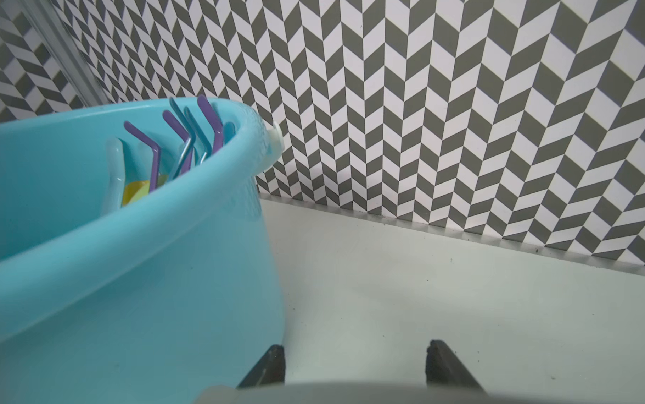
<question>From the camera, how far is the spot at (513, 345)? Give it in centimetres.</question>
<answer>approx. 19.8 cm</answer>
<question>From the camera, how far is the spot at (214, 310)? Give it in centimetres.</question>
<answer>approx. 12.2 cm</answer>
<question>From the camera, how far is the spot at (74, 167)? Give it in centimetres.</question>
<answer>approx. 20.4 cm</answer>
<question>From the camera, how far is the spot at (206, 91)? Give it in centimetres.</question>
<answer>approx. 38.6 cm</answer>
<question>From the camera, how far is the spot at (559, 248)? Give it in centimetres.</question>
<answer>approx. 27.5 cm</answer>
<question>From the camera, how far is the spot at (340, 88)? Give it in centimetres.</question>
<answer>approx. 29.4 cm</answer>
